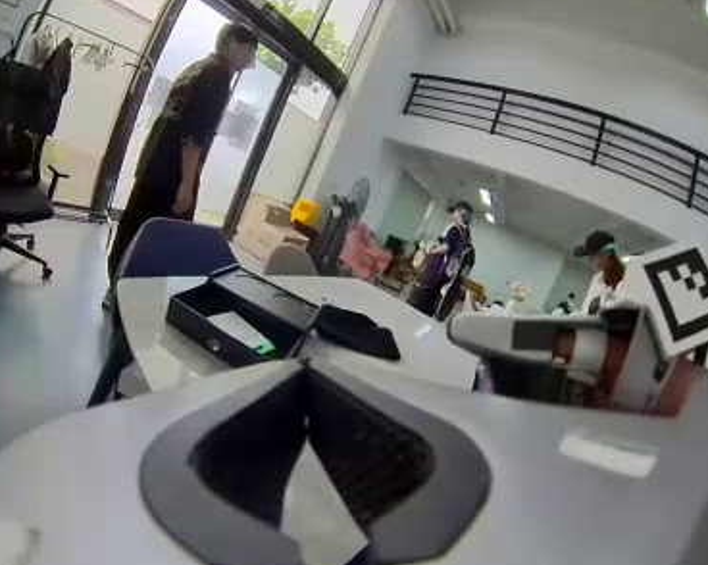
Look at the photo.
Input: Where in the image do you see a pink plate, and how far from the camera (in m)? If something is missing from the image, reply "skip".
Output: skip
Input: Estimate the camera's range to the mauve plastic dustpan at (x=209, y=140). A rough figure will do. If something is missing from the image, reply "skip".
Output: skip
